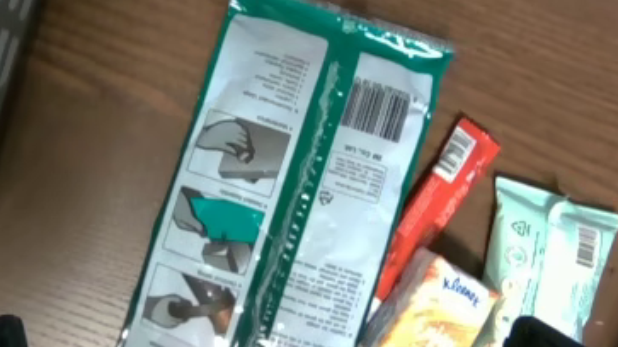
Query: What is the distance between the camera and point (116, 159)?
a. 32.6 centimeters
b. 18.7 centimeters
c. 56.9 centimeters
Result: a. 32.6 centimeters
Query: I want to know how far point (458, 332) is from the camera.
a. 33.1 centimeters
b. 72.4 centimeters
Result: a. 33.1 centimeters
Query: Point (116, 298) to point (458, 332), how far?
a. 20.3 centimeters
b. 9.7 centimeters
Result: a. 20.3 centimeters
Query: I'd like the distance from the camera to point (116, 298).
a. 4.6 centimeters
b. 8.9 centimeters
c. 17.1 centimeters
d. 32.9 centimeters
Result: d. 32.9 centimeters
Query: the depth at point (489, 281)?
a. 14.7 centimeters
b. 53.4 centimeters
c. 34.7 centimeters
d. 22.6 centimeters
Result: c. 34.7 centimeters
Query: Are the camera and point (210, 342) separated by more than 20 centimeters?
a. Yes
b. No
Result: a. Yes
